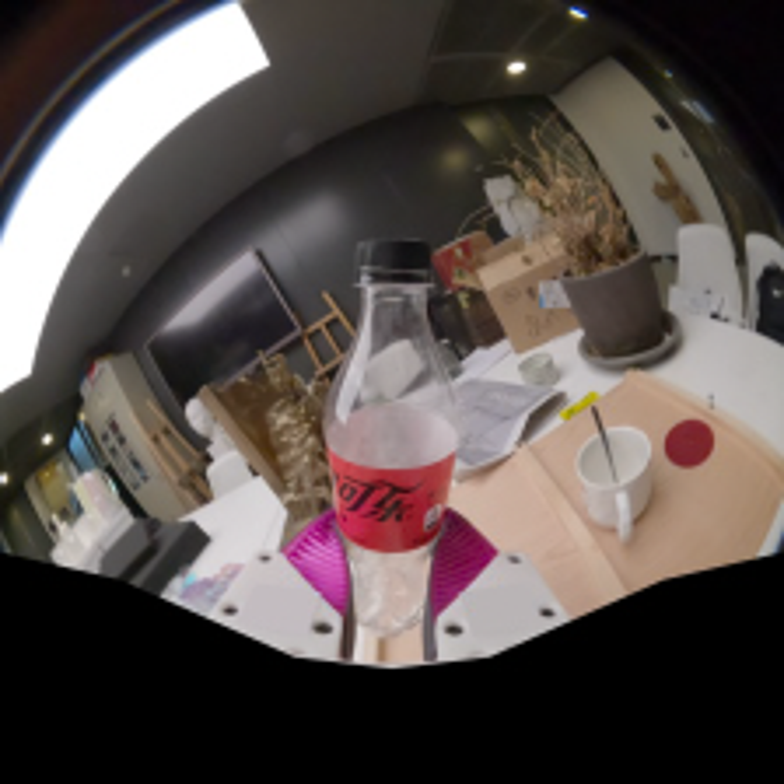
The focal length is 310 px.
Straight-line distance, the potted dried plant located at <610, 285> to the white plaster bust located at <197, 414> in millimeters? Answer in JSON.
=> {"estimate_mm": 2770}
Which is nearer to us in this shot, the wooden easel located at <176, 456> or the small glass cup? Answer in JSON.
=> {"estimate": "small glass cup"}
